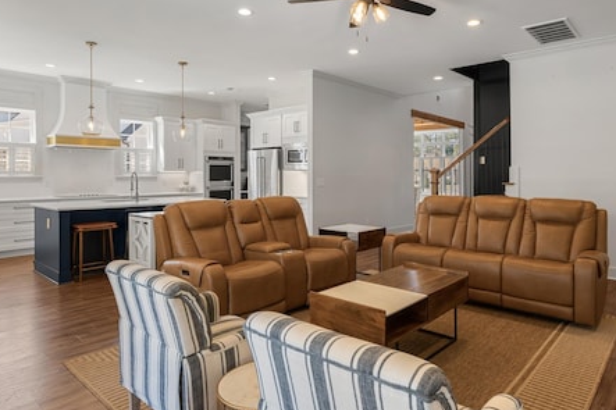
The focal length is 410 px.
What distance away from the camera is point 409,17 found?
4078 millimetres

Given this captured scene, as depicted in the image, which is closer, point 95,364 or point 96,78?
point 95,364

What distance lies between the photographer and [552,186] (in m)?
5.17

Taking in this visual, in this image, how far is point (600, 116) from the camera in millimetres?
4715

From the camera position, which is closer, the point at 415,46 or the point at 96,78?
the point at 415,46

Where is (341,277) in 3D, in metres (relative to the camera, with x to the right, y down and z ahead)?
(0.35, 0.73, 4.23)

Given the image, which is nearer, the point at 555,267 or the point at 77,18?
the point at 555,267

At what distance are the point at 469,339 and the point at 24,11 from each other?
5.10 metres

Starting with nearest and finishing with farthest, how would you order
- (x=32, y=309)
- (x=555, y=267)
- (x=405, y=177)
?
(x=555, y=267) < (x=32, y=309) < (x=405, y=177)

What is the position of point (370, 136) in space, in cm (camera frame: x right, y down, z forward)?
(115, -125, 743)

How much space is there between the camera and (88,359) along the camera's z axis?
9.93ft

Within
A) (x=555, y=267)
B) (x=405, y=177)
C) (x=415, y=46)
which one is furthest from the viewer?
(x=405, y=177)

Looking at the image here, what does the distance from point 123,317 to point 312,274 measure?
2040 mm

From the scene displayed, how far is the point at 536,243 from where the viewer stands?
3836 millimetres

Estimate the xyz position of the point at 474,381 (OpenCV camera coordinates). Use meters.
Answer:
(1.03, 1.08, 2.55)

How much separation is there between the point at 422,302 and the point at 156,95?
7.44m

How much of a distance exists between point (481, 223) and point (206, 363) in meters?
3.35

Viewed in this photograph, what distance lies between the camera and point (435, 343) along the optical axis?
3113 millimetres

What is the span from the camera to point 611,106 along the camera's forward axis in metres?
4.62

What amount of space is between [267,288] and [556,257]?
262 centimetres

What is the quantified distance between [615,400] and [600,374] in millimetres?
313

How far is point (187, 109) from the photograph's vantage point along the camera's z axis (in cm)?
890

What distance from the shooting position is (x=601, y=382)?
2.47 metres
